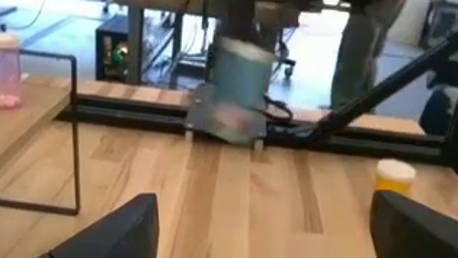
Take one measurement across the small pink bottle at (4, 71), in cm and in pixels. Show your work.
Actual size ~ 6.5 cm
Opposite edges: (2, 32), (7, 108)
Size in the image = sqrt((7 - 2)**2 + (108 - 32)**2) = 76 px
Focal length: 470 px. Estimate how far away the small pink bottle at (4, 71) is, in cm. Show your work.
Distance = focal length * actual size / size in the image = 470 * 6.5 / 76 = 40.2 cm
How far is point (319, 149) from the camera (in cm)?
75.2
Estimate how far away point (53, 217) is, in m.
0.517
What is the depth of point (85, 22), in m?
4.297
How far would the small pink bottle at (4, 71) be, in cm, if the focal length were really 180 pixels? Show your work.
Distance = focal length * actual size / size in the image = 180 * 6.5 / 76 = 15.4 cm
